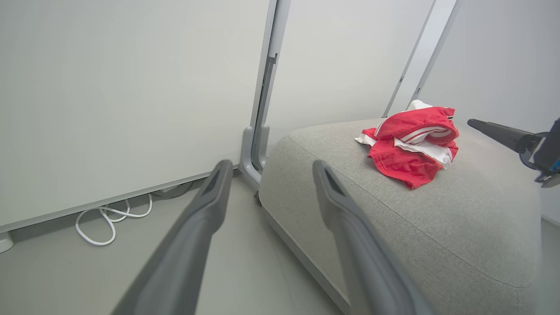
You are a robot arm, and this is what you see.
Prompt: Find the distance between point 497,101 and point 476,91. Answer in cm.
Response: Roughly 10.5 centimeters.

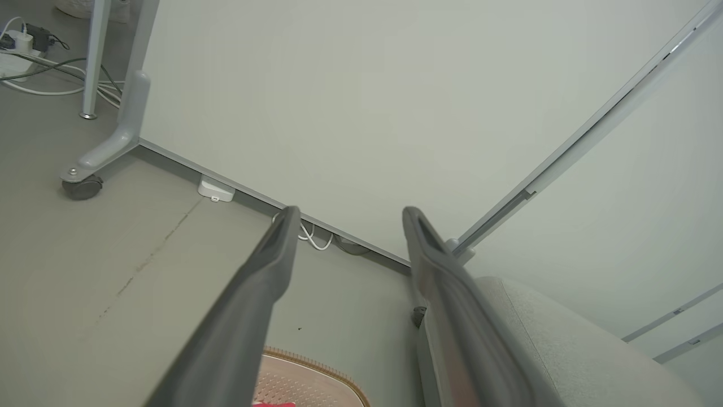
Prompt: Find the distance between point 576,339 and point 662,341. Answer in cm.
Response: Roughly 115.7 centimeters.

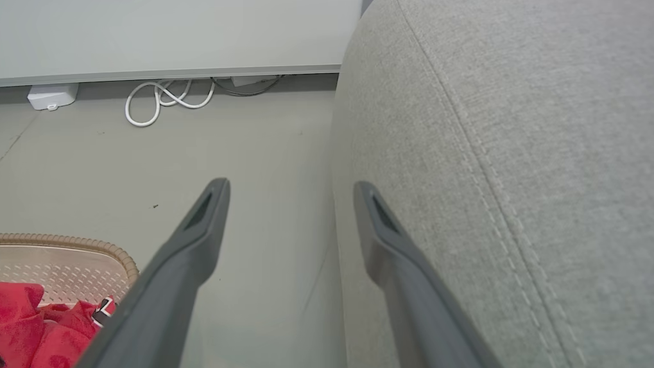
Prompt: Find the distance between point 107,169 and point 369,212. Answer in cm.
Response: Roughly 63.0 centimeters.

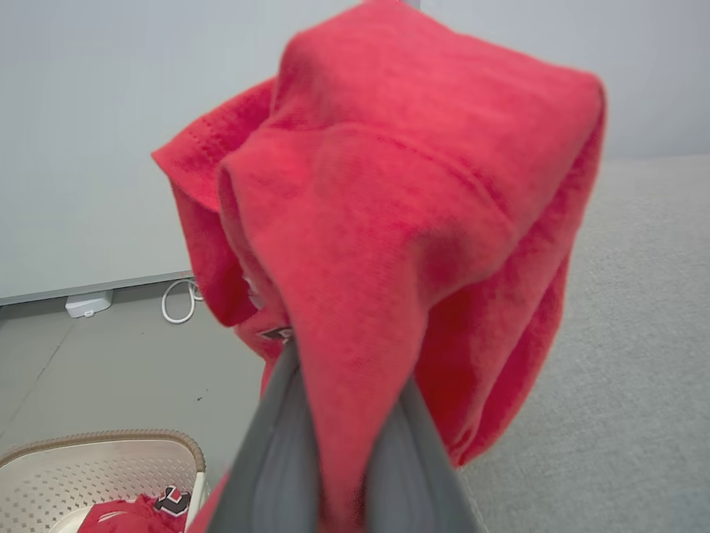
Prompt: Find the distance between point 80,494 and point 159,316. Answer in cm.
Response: Roughly 40.9 centimeters.

